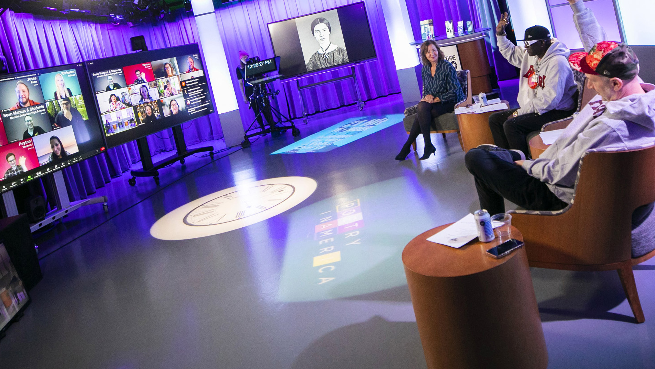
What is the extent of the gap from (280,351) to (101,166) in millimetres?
6822

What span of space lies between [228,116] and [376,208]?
19.1ft

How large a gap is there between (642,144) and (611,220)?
340mm

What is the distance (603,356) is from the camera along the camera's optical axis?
77.1 inches

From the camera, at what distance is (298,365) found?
2.37 meters

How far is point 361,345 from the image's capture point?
2.39 meters

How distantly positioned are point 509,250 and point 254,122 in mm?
8180

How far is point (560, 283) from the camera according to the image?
254cm

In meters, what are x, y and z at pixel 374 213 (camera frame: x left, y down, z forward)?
(-0.38, 0.23, 4.19)

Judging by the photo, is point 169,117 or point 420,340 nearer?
point 420,340

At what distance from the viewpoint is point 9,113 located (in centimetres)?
530

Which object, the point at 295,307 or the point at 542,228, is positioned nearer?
the point at 542,228

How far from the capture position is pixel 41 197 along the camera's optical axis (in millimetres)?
5839

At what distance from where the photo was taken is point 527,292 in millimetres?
1861

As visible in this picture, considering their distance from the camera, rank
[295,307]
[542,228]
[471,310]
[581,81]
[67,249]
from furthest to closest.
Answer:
[67,249] > [581,81] > [295,307] > [542,228] > [471,310]

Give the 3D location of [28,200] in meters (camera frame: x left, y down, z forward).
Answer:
(3.21, 0.17, 5.68)

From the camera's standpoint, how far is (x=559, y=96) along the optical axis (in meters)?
3.97

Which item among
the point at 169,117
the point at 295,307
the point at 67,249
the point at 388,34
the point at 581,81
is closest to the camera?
the point at 295,307

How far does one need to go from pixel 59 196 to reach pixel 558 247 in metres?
5.75

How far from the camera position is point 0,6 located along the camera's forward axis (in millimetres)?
6391

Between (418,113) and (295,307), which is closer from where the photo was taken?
(295,307)

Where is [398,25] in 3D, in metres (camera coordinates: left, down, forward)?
(-1.35, -3.03, 10.00)

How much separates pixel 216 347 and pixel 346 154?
427cm
